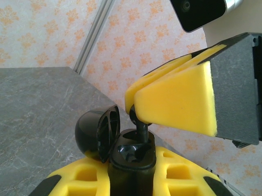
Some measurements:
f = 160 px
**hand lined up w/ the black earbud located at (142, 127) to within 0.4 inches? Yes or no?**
no

